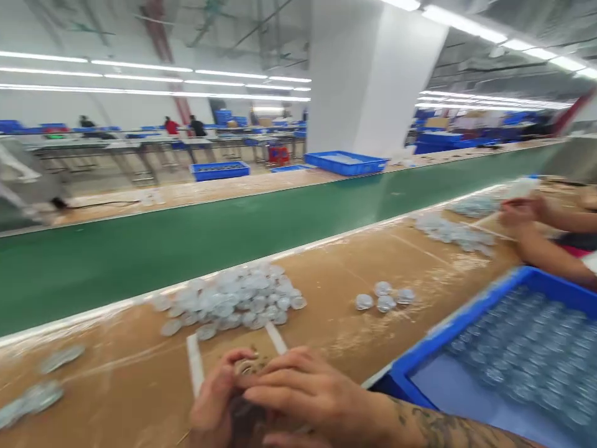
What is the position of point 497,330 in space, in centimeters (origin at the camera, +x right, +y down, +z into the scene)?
(47.4, 33.8, 47.7)

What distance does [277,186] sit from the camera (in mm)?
1220

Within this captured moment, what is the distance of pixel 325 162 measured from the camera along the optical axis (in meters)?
1.573

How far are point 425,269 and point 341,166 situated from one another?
114.7cm

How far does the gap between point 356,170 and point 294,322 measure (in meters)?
1.379

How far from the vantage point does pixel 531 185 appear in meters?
1.053

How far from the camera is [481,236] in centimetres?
75.0

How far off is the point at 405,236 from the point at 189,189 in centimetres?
130.0

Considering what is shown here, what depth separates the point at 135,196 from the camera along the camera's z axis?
40.42 inches

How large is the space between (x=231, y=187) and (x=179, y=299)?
0.981m

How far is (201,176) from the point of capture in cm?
216.7

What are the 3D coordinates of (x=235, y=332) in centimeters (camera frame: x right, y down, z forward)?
(-13.4, 30.3, 40.3)

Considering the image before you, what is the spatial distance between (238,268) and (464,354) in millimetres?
587

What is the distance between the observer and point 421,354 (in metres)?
0.373

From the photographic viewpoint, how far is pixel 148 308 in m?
0.444

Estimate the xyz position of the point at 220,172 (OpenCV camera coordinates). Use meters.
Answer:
(-0.889, -0.770, 2.186)

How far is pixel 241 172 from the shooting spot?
2.123 metres

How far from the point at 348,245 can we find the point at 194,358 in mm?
534
